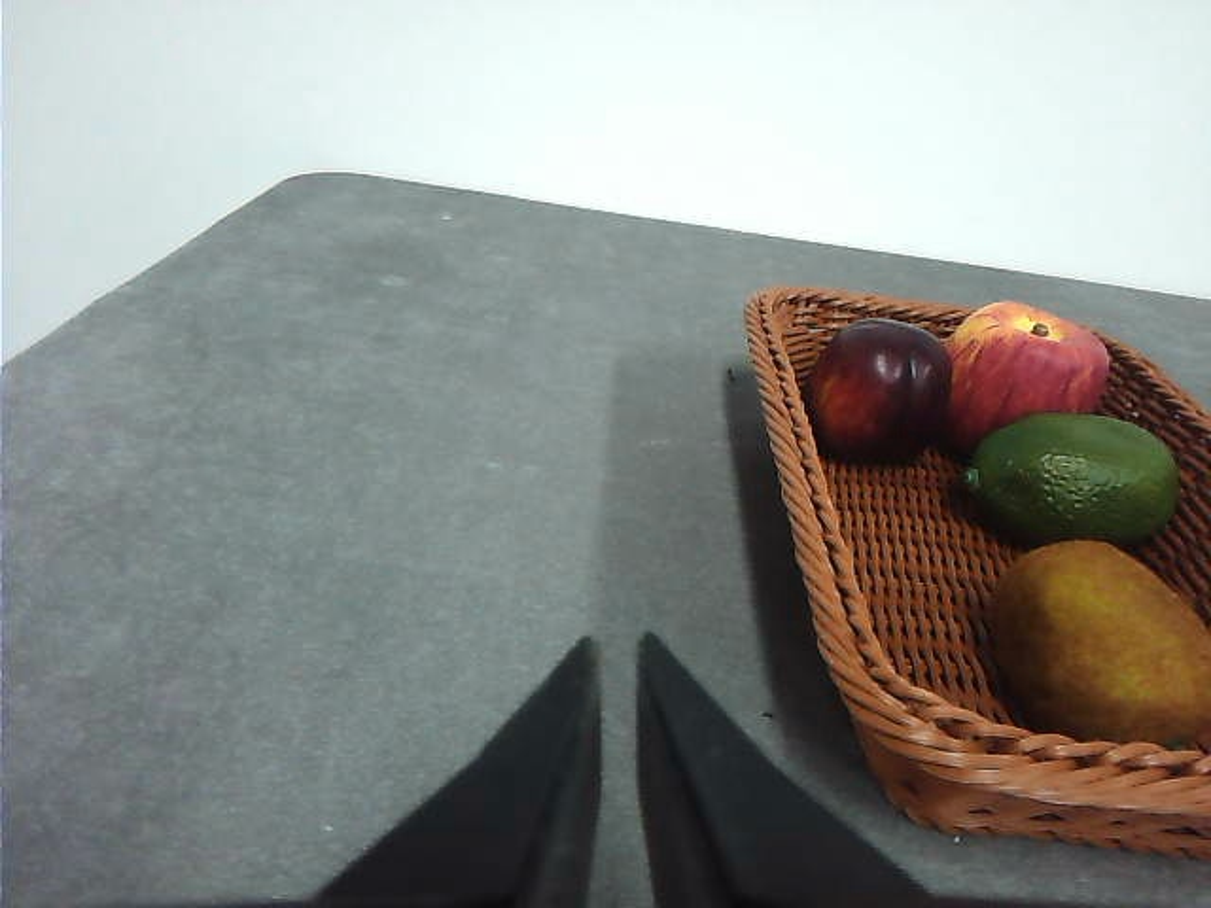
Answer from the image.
If this photo were rotated 180 degrees, which would then sit nearer the bottom edge, the green fruit seen at (1073,475) or the yellow-brown fruit? -> the green fruit
If a horizontal line swept down the image from its top edge, which would it touch first, the dark purple fruit seen at (878,388) or the yellow-brown fruit? -> the dark purple fruit
Moving straight at a fixed speed, which of the yellow-brown fruit or the dark purple fruit seen at (878,388) would take the camera more seconds to touch? -> the dark purple fruit
From the camera's view, the dark purple fruit seen at (878,388) is not on which side of the yellow-brown fruit: right or left? -> right
Which way does the dark purple fruit seen at (878,388) slide in the picture if it's pulled away from the yellow-brown fruit, right or left? -> left
If this photo were printed and then turned round through a half circle, which side would the wicker basket seen at (892,710) be on, right or left? -> left
